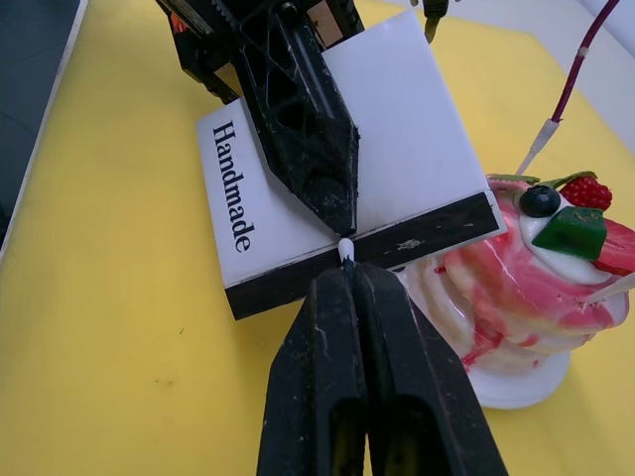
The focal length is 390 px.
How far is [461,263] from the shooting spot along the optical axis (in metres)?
0.177

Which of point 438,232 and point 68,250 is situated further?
point 68,250

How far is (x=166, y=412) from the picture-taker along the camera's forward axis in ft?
0.479

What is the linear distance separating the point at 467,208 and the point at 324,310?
5.6 cm

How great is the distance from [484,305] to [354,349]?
126 mm

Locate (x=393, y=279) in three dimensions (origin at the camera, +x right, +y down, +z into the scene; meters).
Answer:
(0.016, 0.009, 0.083)

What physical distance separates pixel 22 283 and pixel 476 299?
189 millimetres

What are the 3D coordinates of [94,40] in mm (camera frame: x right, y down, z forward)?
(-139, -122, 241)

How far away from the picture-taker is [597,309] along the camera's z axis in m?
0.157

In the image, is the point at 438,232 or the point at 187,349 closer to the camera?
the point at 438,232

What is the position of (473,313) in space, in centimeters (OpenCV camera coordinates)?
(7.3, 3.6, 18.0)

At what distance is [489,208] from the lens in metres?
0.104

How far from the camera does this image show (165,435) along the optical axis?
0.465 ft

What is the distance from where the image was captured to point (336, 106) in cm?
11.4

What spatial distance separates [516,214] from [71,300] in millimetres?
191

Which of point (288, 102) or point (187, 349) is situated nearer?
point (288, 102)

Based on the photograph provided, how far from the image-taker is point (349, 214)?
110mm

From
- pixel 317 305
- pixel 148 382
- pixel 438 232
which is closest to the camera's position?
pixel 317 305

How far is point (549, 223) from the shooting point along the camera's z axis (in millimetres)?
158

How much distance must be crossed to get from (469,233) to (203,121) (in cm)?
9.9

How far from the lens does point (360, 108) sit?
119 mm

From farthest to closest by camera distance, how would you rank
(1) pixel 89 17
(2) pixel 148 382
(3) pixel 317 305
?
(1) pixel 89 17
(2) pixel 148 382
(3) pixel 317 305
